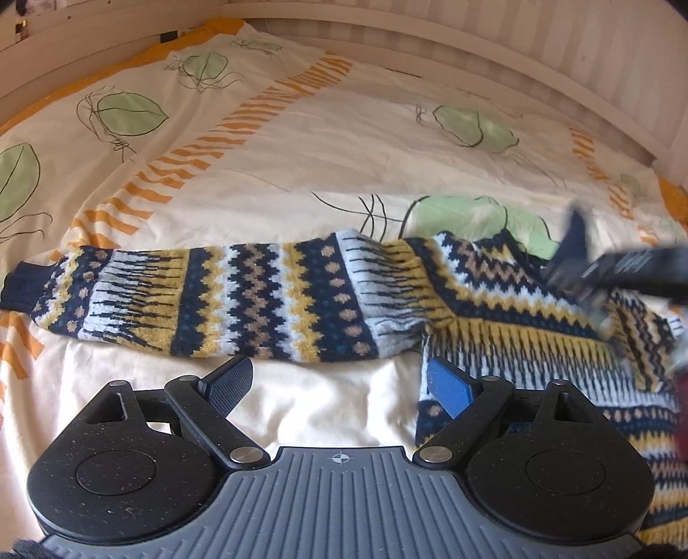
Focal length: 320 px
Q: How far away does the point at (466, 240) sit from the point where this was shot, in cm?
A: 32.6 cm
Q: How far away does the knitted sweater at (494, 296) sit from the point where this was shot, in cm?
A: 29.2 cm
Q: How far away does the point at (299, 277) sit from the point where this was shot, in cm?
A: 26.8 cm
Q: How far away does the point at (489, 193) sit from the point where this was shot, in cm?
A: 43.6 cm
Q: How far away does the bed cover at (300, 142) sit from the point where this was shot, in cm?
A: 44.8 cm
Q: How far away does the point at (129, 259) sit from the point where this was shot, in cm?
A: 24.8 cm
